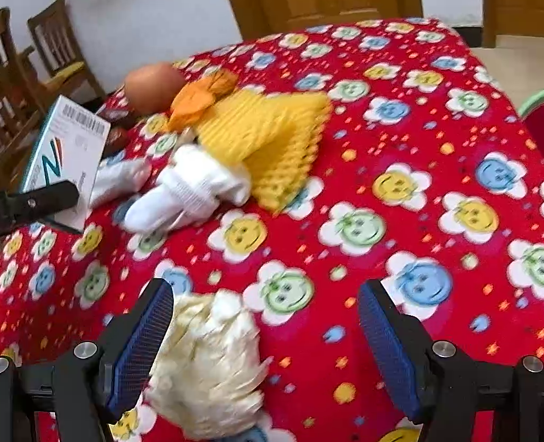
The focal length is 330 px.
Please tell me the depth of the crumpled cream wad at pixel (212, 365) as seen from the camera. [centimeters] That's 12.7 centimeters.
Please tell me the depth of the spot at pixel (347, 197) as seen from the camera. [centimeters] That's 20.9 centimeters.
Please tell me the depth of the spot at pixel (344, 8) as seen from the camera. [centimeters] That's 153.4 centimeters.
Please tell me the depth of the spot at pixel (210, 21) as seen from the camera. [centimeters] That's 149.4 centimeters.
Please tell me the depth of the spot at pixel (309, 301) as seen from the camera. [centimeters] That's 16.9 centimeters.
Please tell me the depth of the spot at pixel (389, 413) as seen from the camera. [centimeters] That's 12.1 centimeters.
